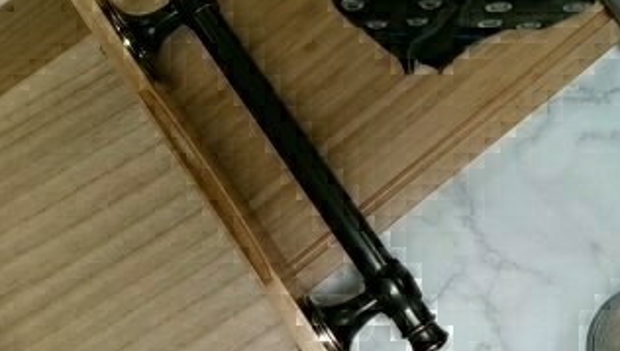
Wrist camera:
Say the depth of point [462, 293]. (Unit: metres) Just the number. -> 0.432
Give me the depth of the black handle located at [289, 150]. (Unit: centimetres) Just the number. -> 38.0
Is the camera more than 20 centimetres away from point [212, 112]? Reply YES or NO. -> YES
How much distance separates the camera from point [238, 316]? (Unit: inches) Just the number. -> 17.0
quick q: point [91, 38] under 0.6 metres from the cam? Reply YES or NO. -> YES
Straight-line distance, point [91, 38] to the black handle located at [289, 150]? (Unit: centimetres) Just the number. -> 19.0
